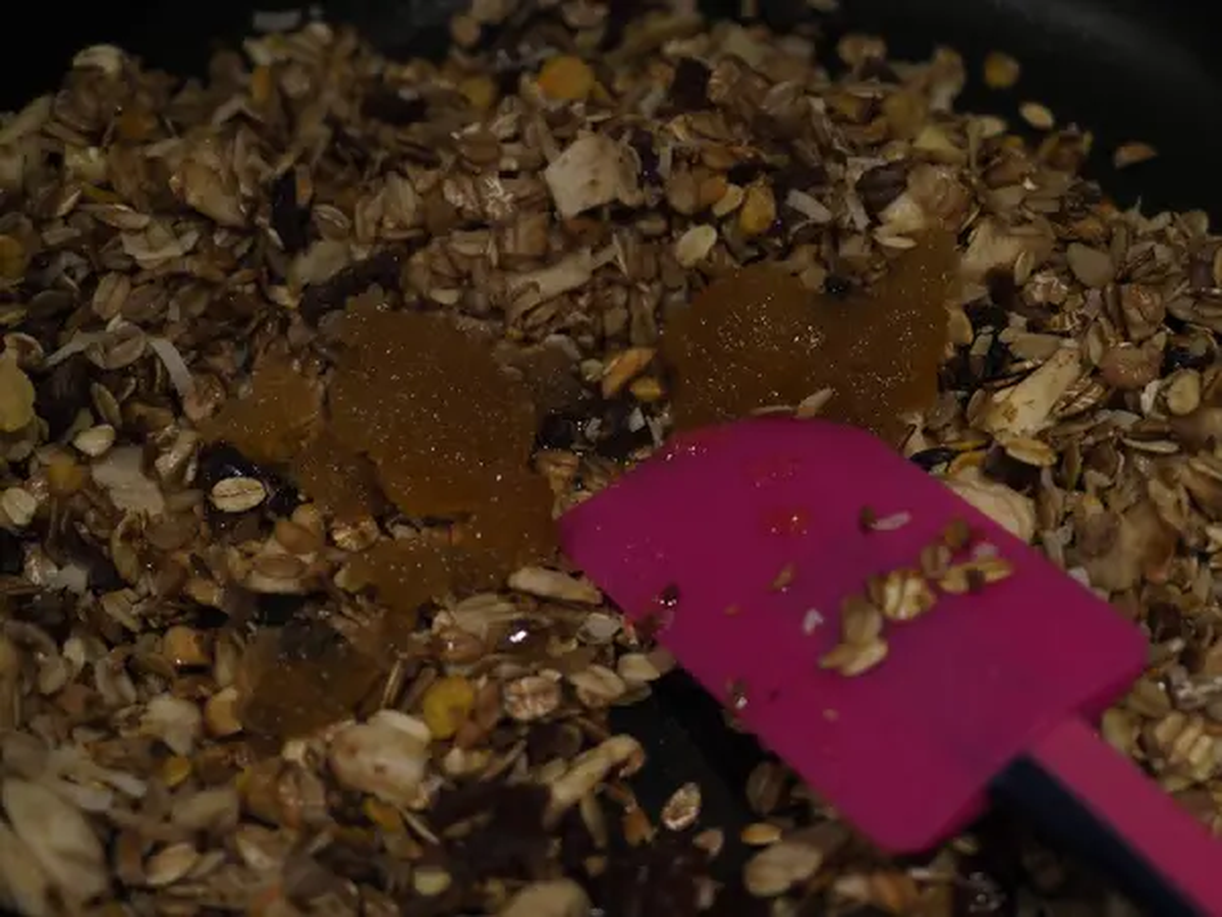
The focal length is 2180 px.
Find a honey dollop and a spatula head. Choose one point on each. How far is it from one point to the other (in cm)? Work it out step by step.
Honey dollop: pixel (406, 463), depth ≈ 38.7 cm
Spatula head: pixel (797, 569), depth ≈ 37.7 cm
Offset in the image plane ≈ 7.1 cm
Depth offset = 38.7 - 37.7 = 1.0 cm
Total distance = √(offset in the image plane² + depth offset²) = √(7.1² + 1.0²) = 7.2 cm
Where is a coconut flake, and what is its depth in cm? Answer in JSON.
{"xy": [129, 481], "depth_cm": 40.1}
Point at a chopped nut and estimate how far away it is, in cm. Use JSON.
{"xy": [381, 757], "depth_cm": 37.0}
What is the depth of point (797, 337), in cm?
39.8
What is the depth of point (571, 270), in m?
0.420
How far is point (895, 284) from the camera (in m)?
0.406
